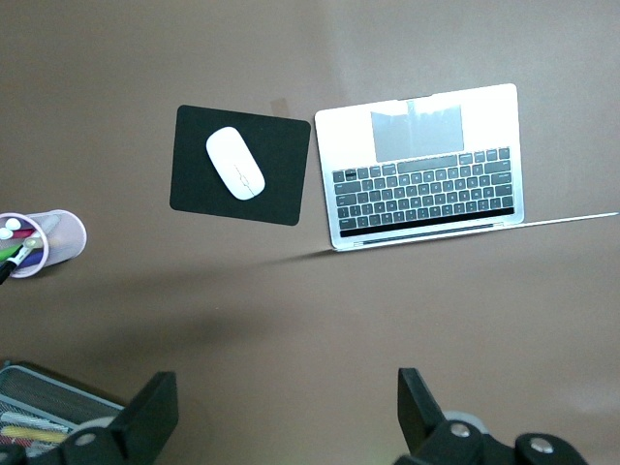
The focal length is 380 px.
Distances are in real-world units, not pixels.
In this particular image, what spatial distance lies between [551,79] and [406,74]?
8.51 inches

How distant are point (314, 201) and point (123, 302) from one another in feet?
1.171

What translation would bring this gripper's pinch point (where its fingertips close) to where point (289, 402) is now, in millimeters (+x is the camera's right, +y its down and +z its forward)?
(-30, 220, 471)

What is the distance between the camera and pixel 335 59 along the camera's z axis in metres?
0.556

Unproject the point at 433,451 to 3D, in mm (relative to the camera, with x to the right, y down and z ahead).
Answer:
(31, 55, 95)

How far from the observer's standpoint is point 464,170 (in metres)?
0.569

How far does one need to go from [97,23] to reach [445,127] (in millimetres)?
543

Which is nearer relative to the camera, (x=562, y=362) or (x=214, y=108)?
(x=214, y=108)

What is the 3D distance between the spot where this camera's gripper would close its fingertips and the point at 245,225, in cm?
44.8

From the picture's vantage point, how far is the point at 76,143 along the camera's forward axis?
0.581 m

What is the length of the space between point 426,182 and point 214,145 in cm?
32.5

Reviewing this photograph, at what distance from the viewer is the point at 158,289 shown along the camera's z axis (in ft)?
2.009

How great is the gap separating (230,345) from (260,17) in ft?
1.681

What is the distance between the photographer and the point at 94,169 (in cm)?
58.6

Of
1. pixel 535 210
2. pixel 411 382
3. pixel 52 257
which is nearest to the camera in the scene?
pixel 411 382

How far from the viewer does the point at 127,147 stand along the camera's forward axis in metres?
0.581

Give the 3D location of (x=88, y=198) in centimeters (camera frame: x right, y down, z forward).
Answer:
(-35.7, -6.1, 59.3)

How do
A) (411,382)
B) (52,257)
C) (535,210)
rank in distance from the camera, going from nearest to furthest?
(411,382) < (52,257) < (535,210)

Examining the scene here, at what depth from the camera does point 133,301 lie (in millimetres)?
616

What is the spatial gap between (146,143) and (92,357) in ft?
1.221

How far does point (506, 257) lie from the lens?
59.4cm

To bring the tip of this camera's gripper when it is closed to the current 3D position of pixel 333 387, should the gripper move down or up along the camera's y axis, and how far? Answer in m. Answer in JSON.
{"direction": "down", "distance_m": 0.191}

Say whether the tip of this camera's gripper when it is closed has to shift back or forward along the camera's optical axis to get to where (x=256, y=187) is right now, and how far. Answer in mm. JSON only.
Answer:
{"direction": "forward", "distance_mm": 405}

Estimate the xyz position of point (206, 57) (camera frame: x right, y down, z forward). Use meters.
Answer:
(-0.159, -0.268, 0.559)

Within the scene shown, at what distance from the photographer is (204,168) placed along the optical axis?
0.583 meters

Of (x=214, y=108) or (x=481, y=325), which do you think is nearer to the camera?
(x=214, y=108)

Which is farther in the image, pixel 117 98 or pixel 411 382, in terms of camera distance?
pixel 117 98
